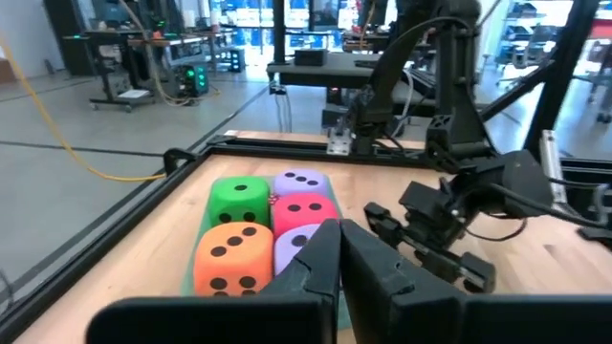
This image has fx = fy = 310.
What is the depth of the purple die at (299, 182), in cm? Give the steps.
Real size ≈ 7.9 cm
Edges: (273, 182), (327, 183)
Size in the image = √((327 - 273)² + (183 - 182)²) = 54 px
Depth = focal length × real size / size in the image = 310 × 7.9 / 54 = 45.4 cm
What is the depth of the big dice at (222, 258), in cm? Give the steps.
Real size ≈ 7.7 cm
Edges: (195, 258), (272, 258)
Size in the image = 272 - 195 = 77 px
Depth = focal length × real size / size in the image = 310 × 7.7 / 77 = 31.0 cm
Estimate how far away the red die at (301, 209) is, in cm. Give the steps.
Real size ≈ 7.9 cm
Edges: (274, 219), (330, 200)
Size in the image = √((330 - 274)² + (219 - 200)²) = 59 px
Depth = focal length × real size / size in the image = 310 × 7.9 / 59 = 41.5 cm
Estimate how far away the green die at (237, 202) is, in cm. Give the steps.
Real size ≈ 8.1 cm
Edges: (208, 202), (268, 202)
Size in the image = 268 - 208 = 60 px
Depth = focal length × real size / size in the image = 310 × 8.1 / 60 = 41.9 cm
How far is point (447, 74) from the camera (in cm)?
40.9
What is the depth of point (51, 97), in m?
4.54
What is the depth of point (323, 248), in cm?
8.1
